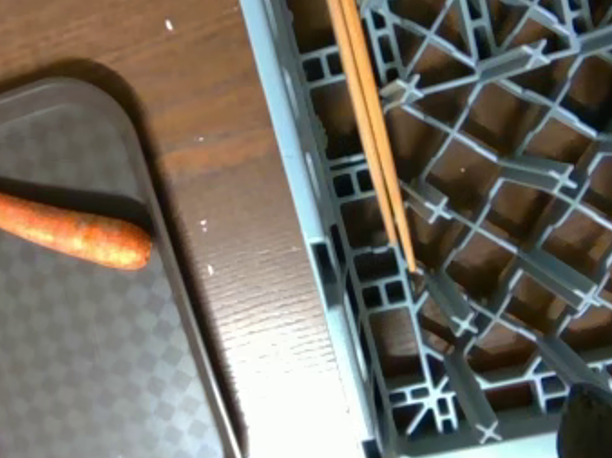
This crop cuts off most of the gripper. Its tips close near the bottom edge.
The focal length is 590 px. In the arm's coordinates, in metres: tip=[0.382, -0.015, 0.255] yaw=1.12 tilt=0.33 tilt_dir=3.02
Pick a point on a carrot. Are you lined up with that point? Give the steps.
Carrot: pixel (98, 239)
Spot straight below the gripper: (304, 257)
Gap right in the image ≈ -0.126 m
Gap up in the image ≈ -0.006 m, ignoring height (the point only appears above the landing spot because of the viewpoint)
Image right, in the arm's axes = (cos(yaw), sin(yaw)) = (cos(1.12), sin(1.12)) = (0.436, 0.900)
Image up, in the arm's axes = (-sin(yaw), cos(yaw)) = (-0.900, 0.436)
Move = gap right · image right + gap up · image up = -0.126 · (0.436, 0.900) + (-0.006) · (-0.900, 0.436) = (-0.050, -0.116) m
New position = tip + move = (0.382, -0.015) + (-0.050, -0.116) = (0.332, -0.131) m
Length of the move = √((-0.050)² + (-0.116)²) = 0.126 m
Lined up (within 0.02 m)? 0.126 ≥ 0.02, so no
